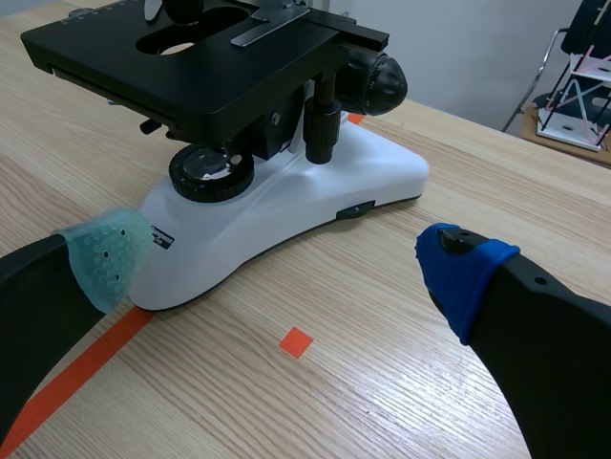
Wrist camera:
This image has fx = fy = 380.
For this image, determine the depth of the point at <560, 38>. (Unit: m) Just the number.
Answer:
1.121
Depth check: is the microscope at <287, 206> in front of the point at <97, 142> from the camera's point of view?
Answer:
yes
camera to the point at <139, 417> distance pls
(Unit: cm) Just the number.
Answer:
24.7
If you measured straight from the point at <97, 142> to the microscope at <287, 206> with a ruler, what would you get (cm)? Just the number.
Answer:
27.8
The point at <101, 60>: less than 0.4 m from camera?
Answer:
yes
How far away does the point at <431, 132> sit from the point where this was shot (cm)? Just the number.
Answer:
49.0
